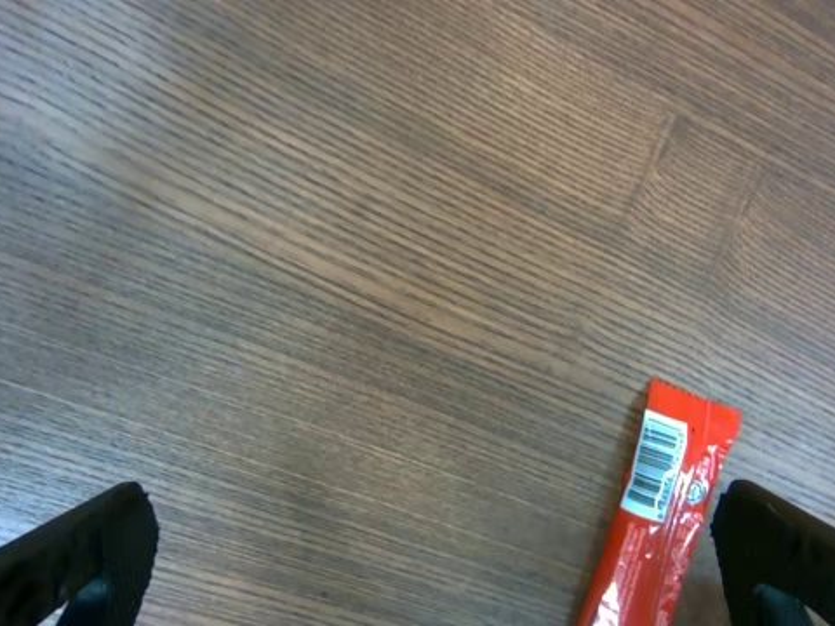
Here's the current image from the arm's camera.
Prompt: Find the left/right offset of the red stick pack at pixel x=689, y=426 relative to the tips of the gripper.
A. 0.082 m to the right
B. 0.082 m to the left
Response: A

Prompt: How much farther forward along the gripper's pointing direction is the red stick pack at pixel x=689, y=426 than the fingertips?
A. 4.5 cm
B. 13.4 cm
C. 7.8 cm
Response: C

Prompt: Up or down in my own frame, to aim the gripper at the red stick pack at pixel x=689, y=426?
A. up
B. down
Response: B

